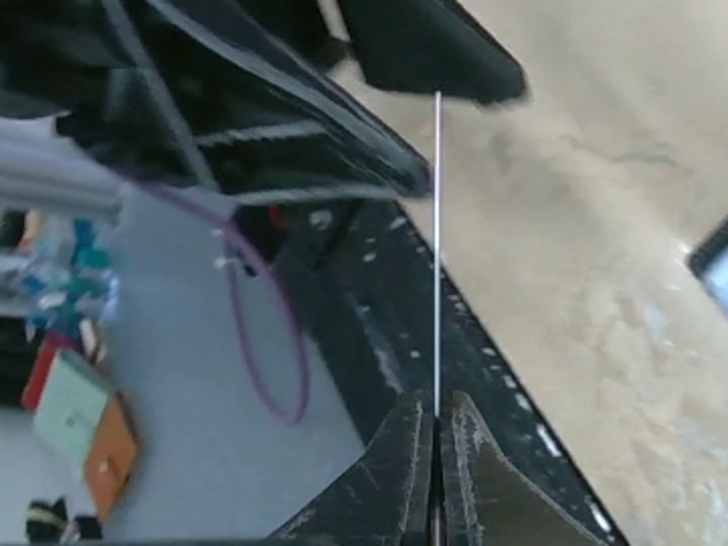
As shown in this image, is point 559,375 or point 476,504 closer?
point 476,504

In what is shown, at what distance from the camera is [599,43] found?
36.1 centimetres

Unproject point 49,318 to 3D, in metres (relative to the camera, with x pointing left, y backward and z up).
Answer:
(0.323, -0.856, -0.048)

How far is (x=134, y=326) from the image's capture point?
79.4cm

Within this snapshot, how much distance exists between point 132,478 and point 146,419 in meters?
0.059

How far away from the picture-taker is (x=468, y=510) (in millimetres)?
85

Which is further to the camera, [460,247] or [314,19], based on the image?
[460,247]

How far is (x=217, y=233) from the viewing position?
662 mm

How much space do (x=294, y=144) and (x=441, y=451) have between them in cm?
16.8

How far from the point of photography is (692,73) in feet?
1.042

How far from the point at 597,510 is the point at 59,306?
2.155ft

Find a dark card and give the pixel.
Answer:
(437, 253)

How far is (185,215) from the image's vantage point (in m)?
0.729

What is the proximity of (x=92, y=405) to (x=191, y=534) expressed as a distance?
0.222 metres

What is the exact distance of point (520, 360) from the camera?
379 mm

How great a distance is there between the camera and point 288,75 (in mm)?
237

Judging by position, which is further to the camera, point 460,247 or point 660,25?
point 460,247

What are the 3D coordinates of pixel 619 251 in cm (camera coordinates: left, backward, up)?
(-11.1, -33.7, 0.9)
